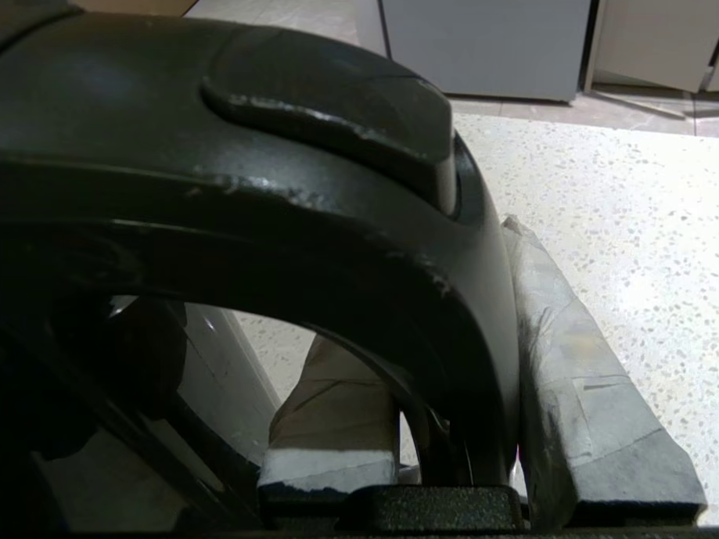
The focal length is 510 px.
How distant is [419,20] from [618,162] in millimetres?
1337

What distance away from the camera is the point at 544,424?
0.073 m

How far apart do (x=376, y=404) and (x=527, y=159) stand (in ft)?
1.055

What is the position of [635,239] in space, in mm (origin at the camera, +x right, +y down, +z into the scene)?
(171, -19, 297)

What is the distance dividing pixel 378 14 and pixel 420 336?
1.687 m

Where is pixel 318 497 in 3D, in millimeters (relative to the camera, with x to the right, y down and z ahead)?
(-6, 32, 71)

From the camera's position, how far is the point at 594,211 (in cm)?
31.7

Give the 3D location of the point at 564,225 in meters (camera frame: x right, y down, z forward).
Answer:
(0.133, -0.029, 0.315)

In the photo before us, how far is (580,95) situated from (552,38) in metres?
0.224

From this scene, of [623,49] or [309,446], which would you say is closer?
[309,446]

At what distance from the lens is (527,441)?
0.080 meters

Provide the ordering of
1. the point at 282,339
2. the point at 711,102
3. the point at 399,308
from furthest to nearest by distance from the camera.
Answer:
the point at 711,102, the point at 282,339, the point at 399,308

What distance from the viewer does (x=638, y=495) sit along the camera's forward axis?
0.200ft

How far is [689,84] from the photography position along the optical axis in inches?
54.62

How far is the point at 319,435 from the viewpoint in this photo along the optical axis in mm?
77

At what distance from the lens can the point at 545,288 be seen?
3.66 inches

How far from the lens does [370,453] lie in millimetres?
73

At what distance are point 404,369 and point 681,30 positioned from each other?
1629 millimetres

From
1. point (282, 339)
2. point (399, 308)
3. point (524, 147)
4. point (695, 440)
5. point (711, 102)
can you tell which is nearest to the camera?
point (399, 308)

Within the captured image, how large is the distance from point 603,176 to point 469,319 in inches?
12.64

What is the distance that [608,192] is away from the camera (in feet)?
1.067

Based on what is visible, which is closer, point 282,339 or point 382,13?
point 282,339

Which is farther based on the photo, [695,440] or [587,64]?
[587,64]
